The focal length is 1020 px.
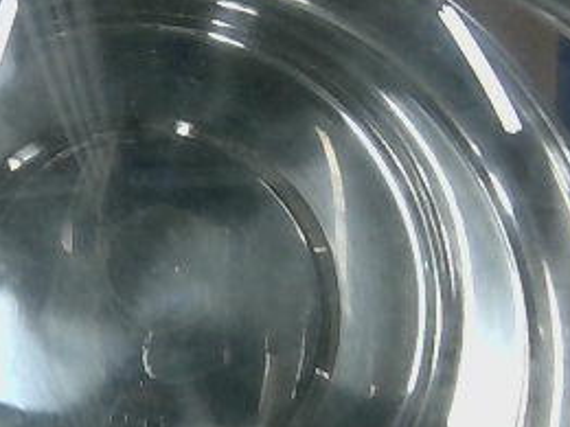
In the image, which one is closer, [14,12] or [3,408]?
[14,12]

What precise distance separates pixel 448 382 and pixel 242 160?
0.09 metres

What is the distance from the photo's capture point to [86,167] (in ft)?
0.87

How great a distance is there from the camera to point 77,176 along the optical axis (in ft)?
0.88

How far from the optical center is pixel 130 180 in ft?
0.89

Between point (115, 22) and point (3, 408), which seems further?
point (3, 408)

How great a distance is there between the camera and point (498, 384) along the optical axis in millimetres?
284

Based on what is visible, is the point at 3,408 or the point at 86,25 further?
the point at 3,408

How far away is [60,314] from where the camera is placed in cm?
27.9

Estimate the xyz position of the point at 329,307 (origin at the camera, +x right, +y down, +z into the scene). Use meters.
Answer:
(0.012, 0.027, 0.293)

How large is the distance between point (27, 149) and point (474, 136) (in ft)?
0.36

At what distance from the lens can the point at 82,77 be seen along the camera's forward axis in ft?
0.81

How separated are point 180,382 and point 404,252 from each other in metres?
0.07

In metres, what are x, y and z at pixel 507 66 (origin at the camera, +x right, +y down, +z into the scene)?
(0.048, -0.032, 0.233)

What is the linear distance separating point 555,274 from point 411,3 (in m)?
0.08

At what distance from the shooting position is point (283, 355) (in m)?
0.30

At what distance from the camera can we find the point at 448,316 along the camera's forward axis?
28.7cm

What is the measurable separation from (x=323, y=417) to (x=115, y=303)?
0.07 meters

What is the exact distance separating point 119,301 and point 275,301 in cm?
4.4

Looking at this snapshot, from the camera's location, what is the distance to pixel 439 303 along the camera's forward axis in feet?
0.94

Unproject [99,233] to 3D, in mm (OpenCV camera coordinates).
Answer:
(-50, 5, 273)
